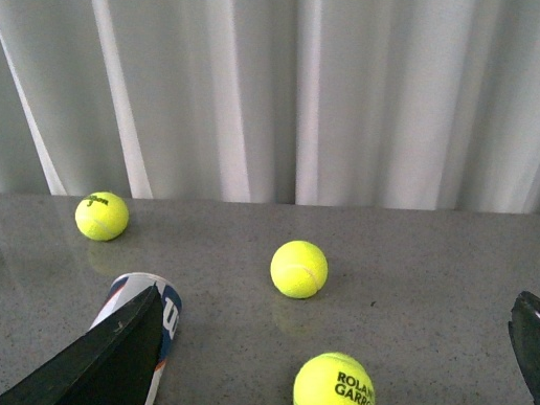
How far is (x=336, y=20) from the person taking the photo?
1.783ft

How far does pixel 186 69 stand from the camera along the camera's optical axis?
0.64 m

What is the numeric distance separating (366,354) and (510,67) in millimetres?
458

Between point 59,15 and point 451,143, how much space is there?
0.61 meters

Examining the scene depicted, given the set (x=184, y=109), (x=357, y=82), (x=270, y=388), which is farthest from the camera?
(x=184, y=109)

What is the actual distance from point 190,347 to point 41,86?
46.7 cm

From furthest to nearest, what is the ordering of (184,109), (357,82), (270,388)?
(184,109)
(357,82)
(270,388)

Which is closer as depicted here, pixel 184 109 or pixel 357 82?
pixel 357 82

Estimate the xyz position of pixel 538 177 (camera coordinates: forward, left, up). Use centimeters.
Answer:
(63.8, -43.0, 4.0)

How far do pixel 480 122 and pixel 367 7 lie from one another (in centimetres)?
25.6

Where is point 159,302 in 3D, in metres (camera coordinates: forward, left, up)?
(0.101, 0.026, -0.024)

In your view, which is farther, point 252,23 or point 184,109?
point 184,109

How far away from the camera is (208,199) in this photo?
2.479ft

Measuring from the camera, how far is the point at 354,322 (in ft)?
1.53

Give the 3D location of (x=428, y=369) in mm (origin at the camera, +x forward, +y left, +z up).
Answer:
(406, -159, -168)

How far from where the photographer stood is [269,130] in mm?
661

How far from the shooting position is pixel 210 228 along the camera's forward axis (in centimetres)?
64.8

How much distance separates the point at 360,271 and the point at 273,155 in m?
0.25

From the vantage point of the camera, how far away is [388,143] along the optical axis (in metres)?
0.66

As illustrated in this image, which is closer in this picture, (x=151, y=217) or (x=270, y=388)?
(x=270, y=388)

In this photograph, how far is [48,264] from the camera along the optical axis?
22.86 inches

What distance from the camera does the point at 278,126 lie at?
66.8 cm

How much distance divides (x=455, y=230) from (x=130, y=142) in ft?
1.74
